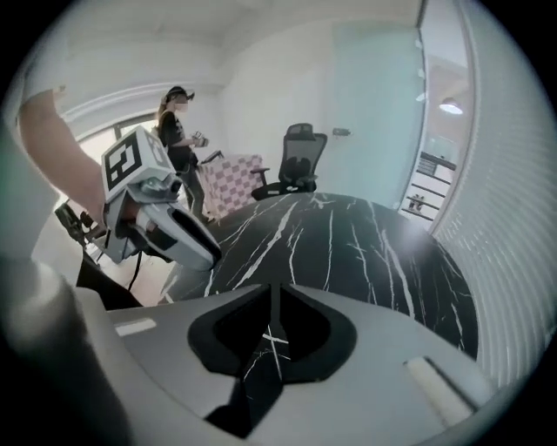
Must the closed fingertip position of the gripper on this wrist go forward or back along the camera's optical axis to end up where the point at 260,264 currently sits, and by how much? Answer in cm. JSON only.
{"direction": "forward", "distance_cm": 17.9}

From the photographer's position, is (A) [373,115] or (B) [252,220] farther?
(A) [373,115]

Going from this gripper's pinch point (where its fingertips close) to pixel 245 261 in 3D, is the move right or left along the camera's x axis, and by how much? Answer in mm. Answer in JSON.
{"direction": "left", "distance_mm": 69}

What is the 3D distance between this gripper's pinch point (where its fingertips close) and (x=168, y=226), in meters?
0.119

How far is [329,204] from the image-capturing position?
1.598 feet

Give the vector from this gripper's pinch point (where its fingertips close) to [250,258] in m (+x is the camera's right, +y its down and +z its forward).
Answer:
(-0.060, 0.039, 0.194)

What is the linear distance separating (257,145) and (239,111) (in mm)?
714

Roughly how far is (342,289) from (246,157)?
1.410 metres

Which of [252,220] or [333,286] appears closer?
[333,286]

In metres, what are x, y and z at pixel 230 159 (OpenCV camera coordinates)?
(-0.496, -0.617, 1.238)

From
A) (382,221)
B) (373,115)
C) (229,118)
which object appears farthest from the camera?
(229,118)

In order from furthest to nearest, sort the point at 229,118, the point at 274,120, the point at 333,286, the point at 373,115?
the point at 229,118 > the point at 274,120 > the point at 373,115 > the point at 333,286

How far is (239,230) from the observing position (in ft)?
1.284

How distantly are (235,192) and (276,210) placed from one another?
1014 millimetres

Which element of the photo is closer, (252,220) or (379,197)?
(252,220)

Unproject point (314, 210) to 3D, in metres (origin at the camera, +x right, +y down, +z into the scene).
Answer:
(0.130, -0.033, 0.456)

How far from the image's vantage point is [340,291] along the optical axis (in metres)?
0.217

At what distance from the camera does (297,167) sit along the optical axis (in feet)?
4.551

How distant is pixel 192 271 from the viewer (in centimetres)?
27.0

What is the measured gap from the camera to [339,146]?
4.271ft

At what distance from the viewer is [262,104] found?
5.072 ft

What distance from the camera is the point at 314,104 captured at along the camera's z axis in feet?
3.939

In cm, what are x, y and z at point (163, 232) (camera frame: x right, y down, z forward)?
(-12.1, 1.3, 11.1)

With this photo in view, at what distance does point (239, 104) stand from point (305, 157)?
1635 mm

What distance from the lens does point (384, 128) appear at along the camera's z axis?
942mm

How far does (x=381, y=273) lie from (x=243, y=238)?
1.170 ft

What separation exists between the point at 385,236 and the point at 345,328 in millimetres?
397
